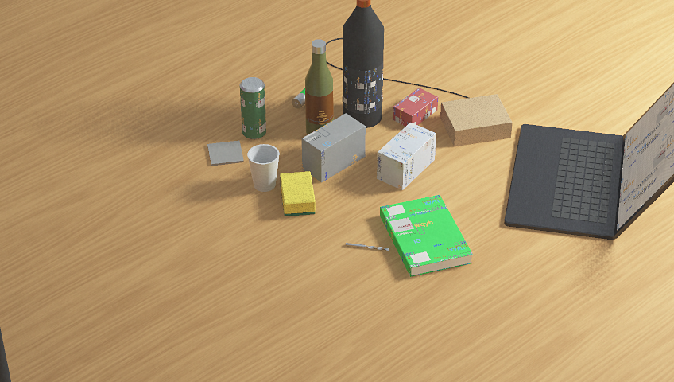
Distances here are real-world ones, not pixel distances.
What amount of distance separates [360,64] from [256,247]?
471mm

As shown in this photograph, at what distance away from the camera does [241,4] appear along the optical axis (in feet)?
12.301

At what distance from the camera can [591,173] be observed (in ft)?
10.626

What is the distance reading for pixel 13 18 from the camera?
3703mm

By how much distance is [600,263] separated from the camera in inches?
119.91

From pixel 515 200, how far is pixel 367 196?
0.305 meters

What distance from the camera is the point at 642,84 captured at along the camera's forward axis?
11.477 feet

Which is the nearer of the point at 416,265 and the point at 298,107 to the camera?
the point at 416,265

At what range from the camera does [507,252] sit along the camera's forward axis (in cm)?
307.1

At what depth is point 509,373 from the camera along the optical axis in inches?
111.09

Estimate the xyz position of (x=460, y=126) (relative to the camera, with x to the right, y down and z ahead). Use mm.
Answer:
(265, -137, 3308)

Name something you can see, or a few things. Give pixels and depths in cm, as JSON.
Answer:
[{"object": "box", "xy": [475, 120], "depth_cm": 332.5}]

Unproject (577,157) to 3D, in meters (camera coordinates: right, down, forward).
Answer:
(0.511, -0.070, 3.279)

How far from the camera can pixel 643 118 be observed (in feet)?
10.748

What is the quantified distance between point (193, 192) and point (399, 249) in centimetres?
46.4

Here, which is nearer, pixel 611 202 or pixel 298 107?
pixel 611 202

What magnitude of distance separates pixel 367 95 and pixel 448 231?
0.403 meters

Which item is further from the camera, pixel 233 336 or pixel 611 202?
pixel 611 202
